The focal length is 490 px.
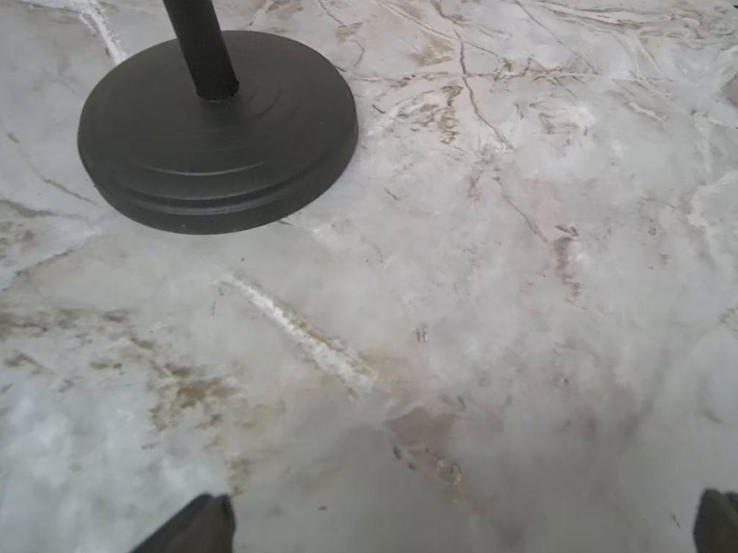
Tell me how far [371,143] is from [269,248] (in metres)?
0.07

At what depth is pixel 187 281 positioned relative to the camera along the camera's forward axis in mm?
199

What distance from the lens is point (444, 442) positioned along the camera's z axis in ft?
0.53

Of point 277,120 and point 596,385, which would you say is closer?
point 596,385

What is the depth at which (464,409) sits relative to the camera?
0.543 feet

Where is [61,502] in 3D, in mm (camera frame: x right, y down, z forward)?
(-82, 57, 162)

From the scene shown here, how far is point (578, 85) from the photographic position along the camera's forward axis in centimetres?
25.5

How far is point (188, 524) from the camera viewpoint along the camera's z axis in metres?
0.09

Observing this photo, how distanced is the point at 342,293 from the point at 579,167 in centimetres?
12.7

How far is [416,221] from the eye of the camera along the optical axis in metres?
0.21

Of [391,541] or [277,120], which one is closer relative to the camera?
[391,541]

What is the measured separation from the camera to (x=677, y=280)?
18.5 cm

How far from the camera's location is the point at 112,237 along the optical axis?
0.21 meters

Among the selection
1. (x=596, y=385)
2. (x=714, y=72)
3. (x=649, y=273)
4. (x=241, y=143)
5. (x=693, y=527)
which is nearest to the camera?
(x=693, y=527)

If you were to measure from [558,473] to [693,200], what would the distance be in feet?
0.47

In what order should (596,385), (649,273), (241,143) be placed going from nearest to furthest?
(596,385) < (649,273) < (241,143)

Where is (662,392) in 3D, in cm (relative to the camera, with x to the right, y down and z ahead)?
(10.5, 3.9, 16.2)

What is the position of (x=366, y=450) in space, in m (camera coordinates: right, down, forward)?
(0.001, 0.050, 0.162)

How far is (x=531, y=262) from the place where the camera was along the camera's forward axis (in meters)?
0.19

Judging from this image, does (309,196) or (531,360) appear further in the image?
(309,196)

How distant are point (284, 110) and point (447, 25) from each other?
0.13 m

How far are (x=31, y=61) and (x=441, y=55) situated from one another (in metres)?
0.20
